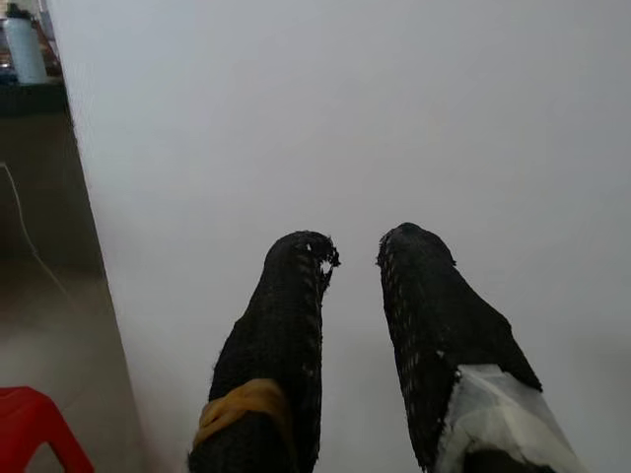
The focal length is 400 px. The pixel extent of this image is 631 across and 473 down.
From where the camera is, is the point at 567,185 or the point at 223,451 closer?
the point at 223,451

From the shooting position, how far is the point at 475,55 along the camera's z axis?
1.237 feet

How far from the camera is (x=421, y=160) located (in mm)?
429

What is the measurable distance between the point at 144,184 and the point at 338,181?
27.7 centimetres

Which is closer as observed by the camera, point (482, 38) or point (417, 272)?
point (417, 272)

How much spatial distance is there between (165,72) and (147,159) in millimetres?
119

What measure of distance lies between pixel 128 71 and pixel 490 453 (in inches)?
21.49

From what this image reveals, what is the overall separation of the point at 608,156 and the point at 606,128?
0.027m

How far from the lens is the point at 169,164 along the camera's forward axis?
1.723 feet

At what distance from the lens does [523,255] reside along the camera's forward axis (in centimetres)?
43.7

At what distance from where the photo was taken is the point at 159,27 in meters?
0.454

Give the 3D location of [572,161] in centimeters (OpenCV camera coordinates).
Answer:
(24.8, -6.8, 38.9)

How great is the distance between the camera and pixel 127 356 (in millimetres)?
770

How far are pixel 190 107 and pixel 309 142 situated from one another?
15.3 cm

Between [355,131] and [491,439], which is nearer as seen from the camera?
[491,439]

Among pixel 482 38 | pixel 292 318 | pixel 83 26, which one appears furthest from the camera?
pixel 83 26

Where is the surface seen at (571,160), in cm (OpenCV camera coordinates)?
(24.7, -6.9, 38.9)

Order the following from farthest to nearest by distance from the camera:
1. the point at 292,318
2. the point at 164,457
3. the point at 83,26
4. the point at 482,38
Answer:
the point at 164,457, the point at 83,26, the point at 482,38, the point at 292,318

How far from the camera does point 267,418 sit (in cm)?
7.9

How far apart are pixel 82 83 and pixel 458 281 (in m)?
0.586

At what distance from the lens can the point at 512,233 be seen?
431mm

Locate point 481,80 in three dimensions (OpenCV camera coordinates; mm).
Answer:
(157, -145, 383)

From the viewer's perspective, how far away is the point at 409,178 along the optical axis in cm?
43.9
